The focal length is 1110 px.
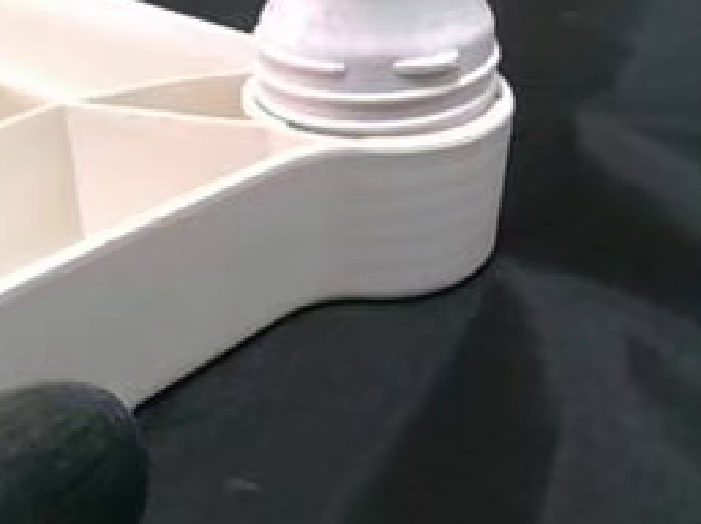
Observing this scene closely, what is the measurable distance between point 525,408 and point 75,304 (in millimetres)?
80

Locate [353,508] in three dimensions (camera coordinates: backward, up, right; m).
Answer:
(-0.172, -0.039, 0.001)

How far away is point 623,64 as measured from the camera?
12.39 inches

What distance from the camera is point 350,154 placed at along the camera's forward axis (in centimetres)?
20.4

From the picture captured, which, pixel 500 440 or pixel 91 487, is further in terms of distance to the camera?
pixel 500 440

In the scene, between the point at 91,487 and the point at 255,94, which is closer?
the point at 91,487

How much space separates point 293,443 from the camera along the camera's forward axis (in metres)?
0.186

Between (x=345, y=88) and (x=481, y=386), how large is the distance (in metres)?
0.061

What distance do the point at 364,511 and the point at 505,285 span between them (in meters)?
0.071

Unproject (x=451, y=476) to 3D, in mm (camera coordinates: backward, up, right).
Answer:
(-179, -35, 17)

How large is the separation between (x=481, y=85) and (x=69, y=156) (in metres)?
0.084

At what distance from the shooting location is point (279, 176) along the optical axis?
196 mm

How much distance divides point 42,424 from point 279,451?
3.92 inches

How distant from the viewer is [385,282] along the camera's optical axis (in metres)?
0.217

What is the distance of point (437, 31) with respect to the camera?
0.208m

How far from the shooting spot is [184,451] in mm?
184

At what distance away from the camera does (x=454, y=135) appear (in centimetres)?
20.9

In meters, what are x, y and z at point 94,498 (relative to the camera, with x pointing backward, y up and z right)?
(-0.089, -0.019, -0.021)

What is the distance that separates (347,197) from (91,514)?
12.6 centimetres

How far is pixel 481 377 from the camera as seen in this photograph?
0.659ft
